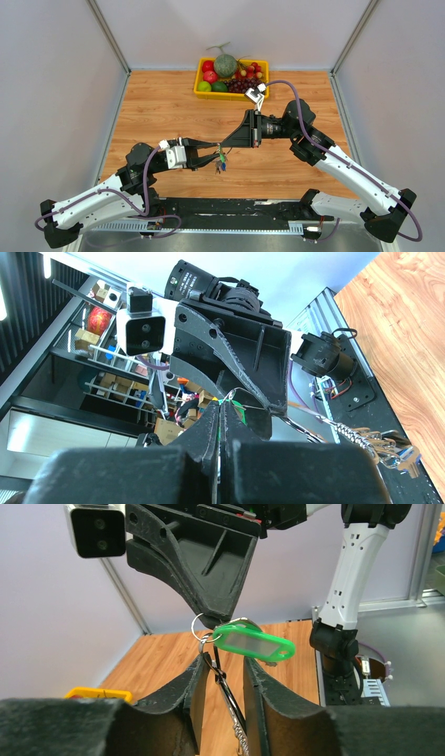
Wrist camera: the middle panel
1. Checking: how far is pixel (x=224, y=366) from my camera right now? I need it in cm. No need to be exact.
22 cm
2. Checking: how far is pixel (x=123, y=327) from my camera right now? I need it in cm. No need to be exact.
21 cm
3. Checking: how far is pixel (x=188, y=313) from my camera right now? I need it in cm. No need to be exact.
19 cm
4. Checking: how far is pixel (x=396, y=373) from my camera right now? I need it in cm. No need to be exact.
43 cm
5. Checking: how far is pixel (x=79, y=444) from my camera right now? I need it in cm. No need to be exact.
371 cm
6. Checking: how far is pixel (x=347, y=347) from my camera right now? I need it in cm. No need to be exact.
55 cm
